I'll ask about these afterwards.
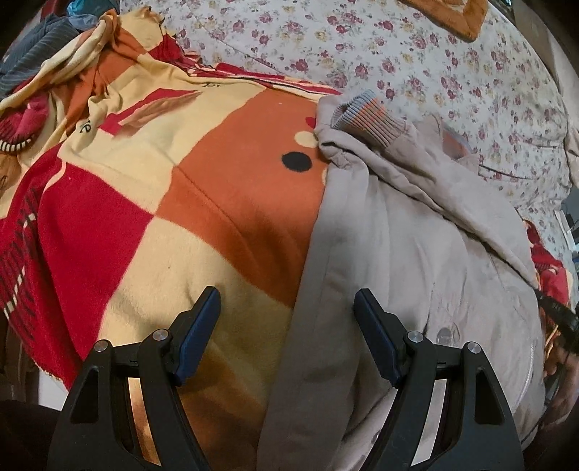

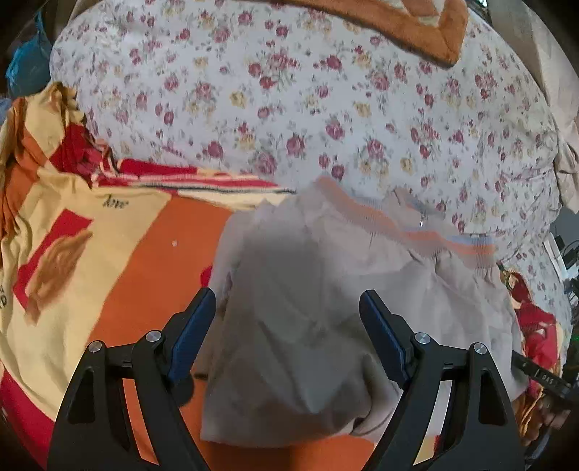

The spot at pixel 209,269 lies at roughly 20.6 cm from the camera.
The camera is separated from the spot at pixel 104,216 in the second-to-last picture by 11.4 cm.
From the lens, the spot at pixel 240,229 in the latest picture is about 21.4 cm away.
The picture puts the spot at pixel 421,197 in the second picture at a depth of 30.3 cm.
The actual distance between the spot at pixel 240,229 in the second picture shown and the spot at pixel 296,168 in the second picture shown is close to 13.2 cm.
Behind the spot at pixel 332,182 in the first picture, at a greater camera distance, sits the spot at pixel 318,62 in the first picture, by 14.9 cm.
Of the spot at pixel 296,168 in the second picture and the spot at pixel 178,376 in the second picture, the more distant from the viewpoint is the spot at pixel 296,168 in the second picture.
